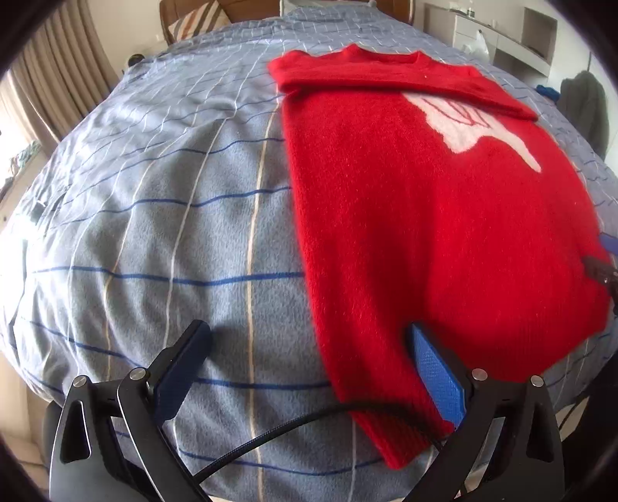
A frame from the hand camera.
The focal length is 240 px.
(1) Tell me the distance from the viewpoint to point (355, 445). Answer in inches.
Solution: 3.4 in
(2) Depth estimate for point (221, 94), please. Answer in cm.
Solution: 24.2 cm
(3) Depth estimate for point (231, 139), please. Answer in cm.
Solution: 16.5 cm
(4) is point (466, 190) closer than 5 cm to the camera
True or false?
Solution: false
